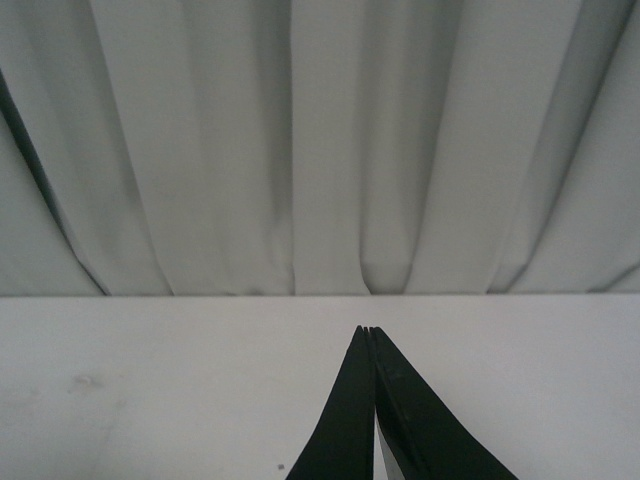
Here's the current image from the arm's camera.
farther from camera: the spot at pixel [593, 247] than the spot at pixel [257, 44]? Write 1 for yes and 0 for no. 1
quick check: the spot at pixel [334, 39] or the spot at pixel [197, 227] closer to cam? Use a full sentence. Between the spot at pixel [334, 39] and the spot at pixel [197, 227], the one more in the foreground is the spot at pixel [334, 39].
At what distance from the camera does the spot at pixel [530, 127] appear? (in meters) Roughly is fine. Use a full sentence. Relative to the camera, the spot at pixel [530, 127] sits at a depth of 0.33 meters.
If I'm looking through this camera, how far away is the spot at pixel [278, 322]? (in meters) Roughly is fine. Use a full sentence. Seen from the camera, the spot at pixel [278, 322] lies at a depth of 0.45 meters.
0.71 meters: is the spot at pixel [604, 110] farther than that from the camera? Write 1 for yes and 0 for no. 0
